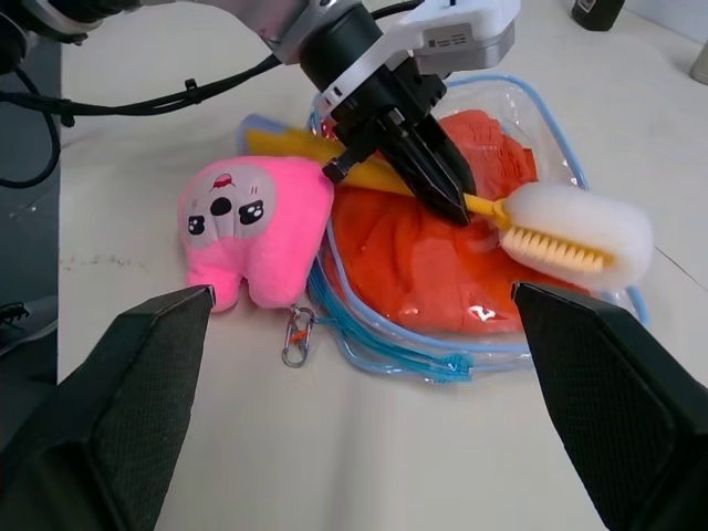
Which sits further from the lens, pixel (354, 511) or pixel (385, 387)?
Pixel (385, 387)
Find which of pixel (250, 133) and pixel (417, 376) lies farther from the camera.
Pixel (250, 133)
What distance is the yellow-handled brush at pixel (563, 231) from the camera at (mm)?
234 mm
